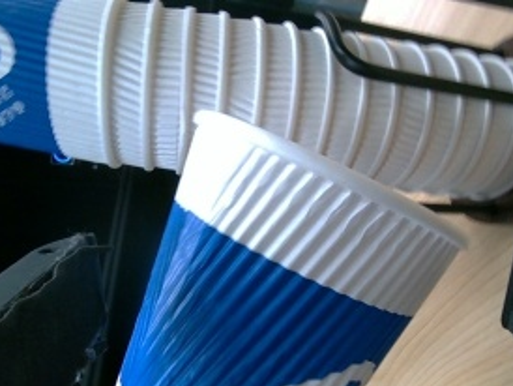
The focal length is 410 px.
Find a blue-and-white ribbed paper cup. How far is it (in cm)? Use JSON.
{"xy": [304, 259], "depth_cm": 7.9}
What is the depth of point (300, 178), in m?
0.08
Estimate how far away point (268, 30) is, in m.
0.18
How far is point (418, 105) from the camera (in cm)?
18.6
